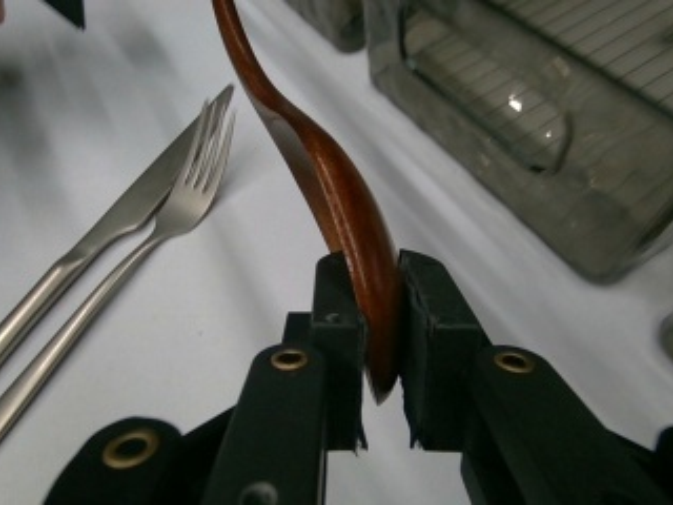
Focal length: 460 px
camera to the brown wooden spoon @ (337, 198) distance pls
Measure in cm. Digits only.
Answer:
8.6
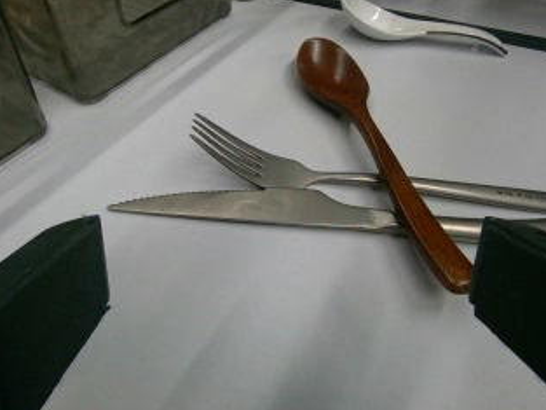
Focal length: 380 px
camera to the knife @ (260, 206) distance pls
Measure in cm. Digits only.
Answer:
17.4
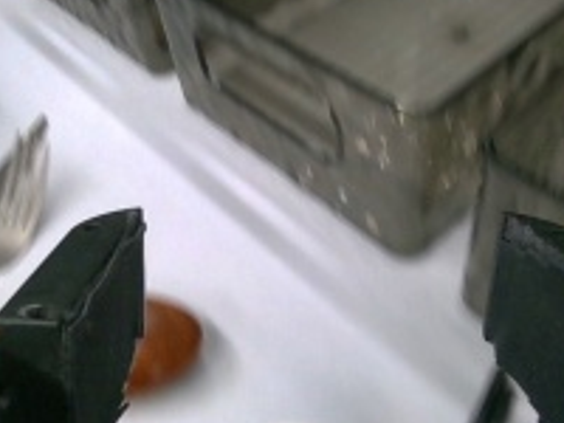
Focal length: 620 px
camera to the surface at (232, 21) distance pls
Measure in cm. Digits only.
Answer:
22.2
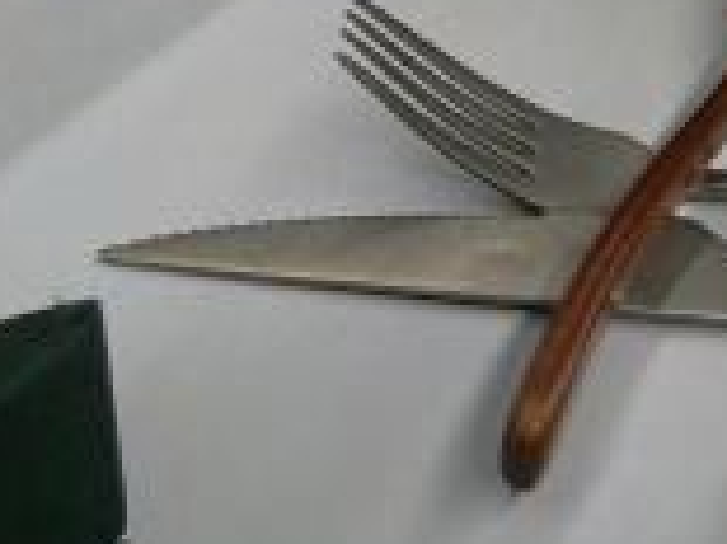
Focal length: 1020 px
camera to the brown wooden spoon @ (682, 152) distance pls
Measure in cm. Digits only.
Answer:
17.3
